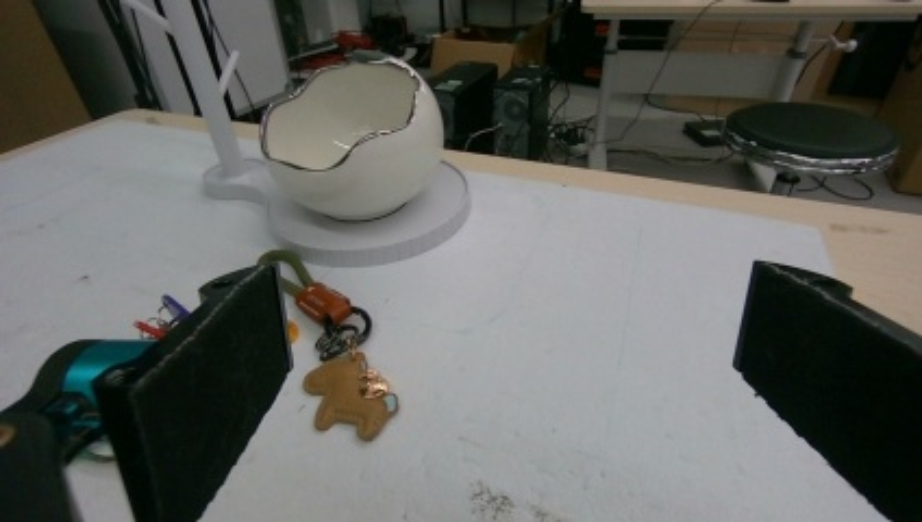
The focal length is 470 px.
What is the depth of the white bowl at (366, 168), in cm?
32.3
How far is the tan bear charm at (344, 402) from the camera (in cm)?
22.9
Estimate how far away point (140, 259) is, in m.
0.36
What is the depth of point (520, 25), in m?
2.88
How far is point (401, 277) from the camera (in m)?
0.33
